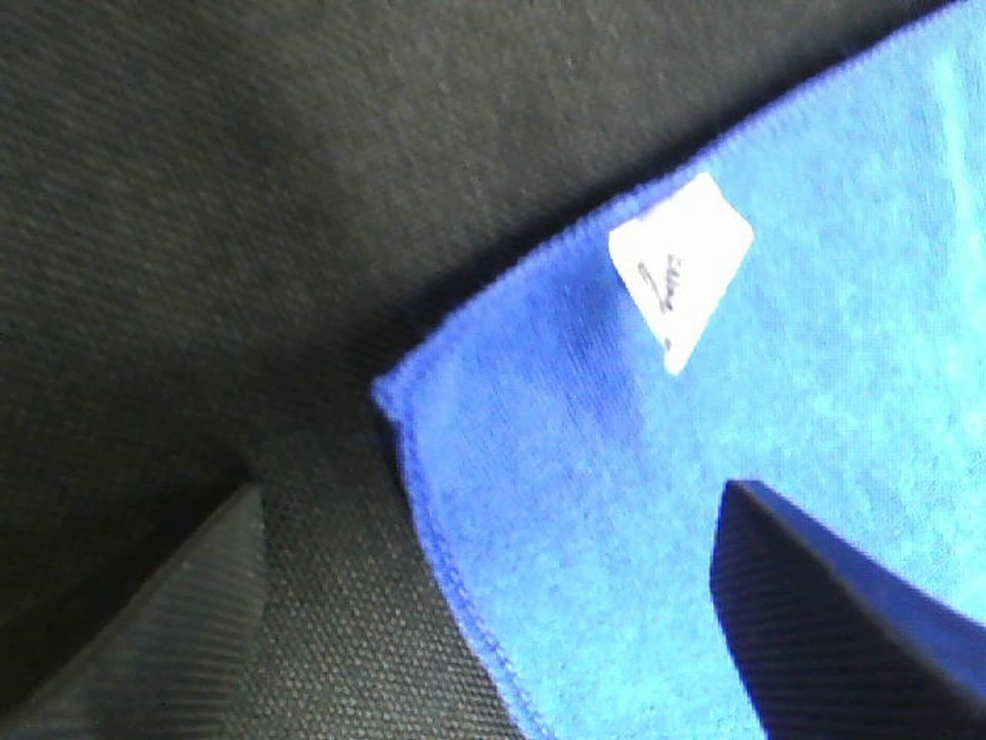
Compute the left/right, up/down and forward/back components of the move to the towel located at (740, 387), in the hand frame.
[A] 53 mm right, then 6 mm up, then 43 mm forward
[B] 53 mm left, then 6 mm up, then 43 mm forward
A
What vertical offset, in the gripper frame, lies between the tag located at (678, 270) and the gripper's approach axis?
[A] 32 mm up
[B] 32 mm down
A
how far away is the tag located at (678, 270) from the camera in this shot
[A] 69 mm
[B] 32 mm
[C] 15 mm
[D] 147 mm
D
